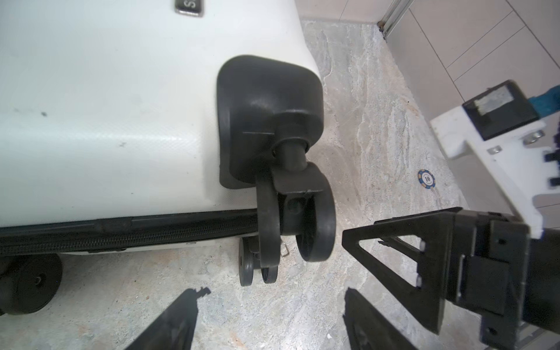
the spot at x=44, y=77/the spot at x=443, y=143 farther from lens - The spot at x=443, y=143
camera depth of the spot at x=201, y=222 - 141 millimeters
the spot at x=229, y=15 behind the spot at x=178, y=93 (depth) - 22 millimeters
